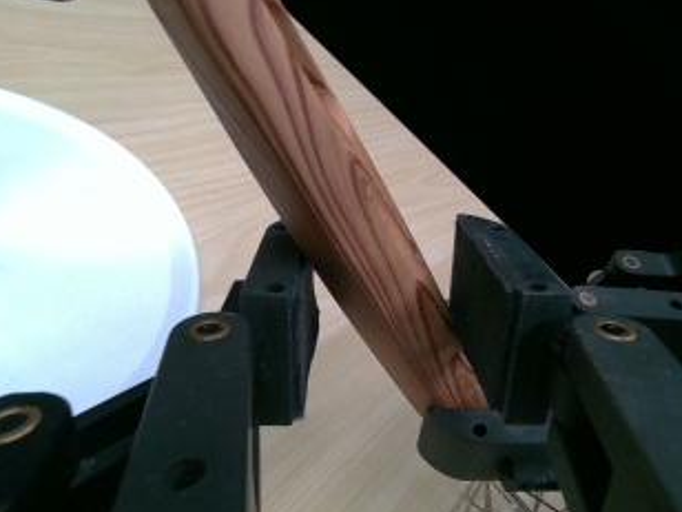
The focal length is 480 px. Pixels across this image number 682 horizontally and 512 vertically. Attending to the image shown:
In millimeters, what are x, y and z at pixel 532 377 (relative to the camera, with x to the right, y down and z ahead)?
(31, 20, 78)

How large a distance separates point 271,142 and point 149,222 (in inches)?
7.13

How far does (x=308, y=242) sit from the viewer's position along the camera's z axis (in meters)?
0.089

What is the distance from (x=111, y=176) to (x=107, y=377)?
110mm

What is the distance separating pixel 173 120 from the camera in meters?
0.314

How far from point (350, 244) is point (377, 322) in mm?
19

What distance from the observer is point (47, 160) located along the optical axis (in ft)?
0.758

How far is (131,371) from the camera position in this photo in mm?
187

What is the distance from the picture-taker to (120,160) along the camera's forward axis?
0.252 m

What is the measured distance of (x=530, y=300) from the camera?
0.074 m

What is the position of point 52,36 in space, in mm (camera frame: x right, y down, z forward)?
(-185, -141, 309)

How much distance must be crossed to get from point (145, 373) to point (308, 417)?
0.077 m

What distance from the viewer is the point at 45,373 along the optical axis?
17.3cm

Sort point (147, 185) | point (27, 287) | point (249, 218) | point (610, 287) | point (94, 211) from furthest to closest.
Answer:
point (249, 218)
point (147, 185)
point (94, 211)
point (27, 287)
point (610, 287)

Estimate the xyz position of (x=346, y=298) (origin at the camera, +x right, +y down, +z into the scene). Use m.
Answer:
(0.001, 0.008, 0.096)

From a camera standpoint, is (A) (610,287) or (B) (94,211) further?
(B) (94,211)

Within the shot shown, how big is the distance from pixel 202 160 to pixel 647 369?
0.283m

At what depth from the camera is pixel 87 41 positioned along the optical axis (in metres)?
0.324

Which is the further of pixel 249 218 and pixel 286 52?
pixel 249 218

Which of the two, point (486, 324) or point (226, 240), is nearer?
point (486, 324)

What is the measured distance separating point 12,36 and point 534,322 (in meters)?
0.346

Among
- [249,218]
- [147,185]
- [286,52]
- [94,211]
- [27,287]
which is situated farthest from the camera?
[249,218]

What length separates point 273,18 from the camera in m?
0.072
